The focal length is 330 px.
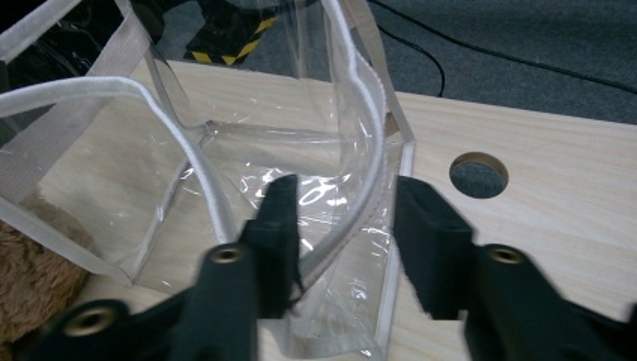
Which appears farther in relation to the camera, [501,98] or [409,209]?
[501,98]

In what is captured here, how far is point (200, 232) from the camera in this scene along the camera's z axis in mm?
327

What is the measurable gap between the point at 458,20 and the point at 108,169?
1416mm

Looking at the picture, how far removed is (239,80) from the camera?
0.433 meters

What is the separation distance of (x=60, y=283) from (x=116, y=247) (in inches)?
2.58

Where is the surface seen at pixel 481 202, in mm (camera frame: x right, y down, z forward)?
(143, 19, 284)

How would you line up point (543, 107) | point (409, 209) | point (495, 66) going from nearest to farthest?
point (409, 209)
point (543, 107)
point (495, 66)

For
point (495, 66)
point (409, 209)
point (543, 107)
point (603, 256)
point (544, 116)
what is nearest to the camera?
point (409, 209)

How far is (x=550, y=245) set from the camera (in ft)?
0.837

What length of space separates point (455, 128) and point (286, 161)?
17.7 centimetres

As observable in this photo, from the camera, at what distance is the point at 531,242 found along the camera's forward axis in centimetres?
25.9

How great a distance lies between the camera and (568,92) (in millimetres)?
1062

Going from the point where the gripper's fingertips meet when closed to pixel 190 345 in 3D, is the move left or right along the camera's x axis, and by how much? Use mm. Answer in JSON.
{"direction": "left", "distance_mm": 28}

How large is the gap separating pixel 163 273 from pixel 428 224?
0.998 feet

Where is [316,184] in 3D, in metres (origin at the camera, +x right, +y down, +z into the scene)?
(-0.002, 0.004, 0.328)

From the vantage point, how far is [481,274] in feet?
0.222

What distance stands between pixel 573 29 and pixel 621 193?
128.8 centimetres

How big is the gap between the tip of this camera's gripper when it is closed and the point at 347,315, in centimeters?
18.0

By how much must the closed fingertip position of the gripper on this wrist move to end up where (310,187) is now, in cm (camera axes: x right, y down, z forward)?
(-1.7, 0.1, 21.5)

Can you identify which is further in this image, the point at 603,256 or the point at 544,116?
the point at 544,116

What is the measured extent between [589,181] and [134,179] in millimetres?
457

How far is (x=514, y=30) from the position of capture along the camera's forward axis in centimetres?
124.7

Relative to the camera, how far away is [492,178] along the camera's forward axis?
300 millimetres

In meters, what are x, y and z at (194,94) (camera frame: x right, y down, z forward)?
(-0.166, -0.116, 0.438)

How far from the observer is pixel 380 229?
29.0 centimetres

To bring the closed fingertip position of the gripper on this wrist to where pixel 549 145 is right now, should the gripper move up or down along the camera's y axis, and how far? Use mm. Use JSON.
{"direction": "up", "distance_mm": 39}

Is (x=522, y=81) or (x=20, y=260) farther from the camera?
(x=522, y=81)
